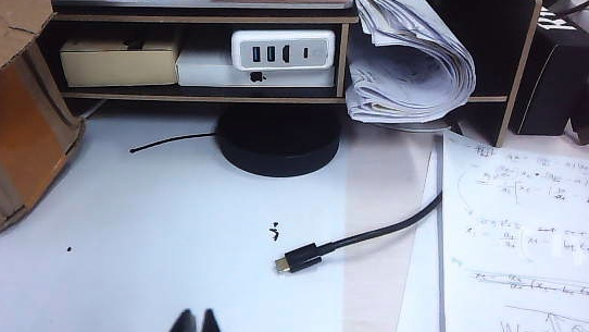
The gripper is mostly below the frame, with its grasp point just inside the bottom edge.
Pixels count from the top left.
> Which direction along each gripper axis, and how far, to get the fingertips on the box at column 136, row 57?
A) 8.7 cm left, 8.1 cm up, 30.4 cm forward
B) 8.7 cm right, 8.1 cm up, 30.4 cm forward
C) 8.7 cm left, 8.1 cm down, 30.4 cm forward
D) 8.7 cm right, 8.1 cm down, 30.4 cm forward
C
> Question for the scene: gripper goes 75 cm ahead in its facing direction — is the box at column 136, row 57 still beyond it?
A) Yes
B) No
B
